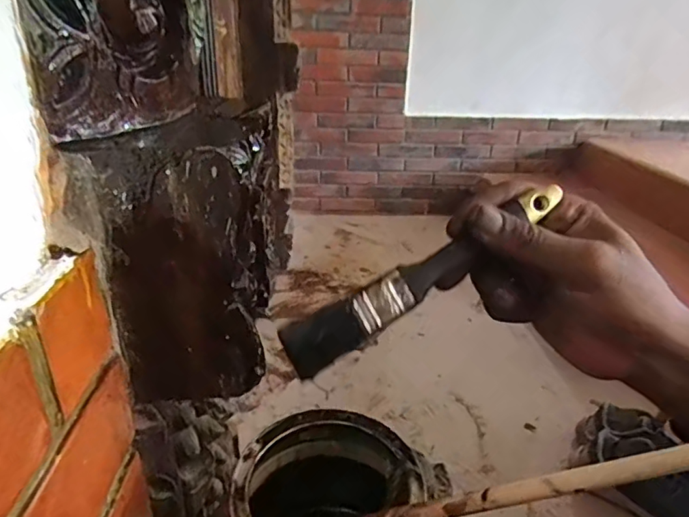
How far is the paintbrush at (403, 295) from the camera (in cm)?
28.8
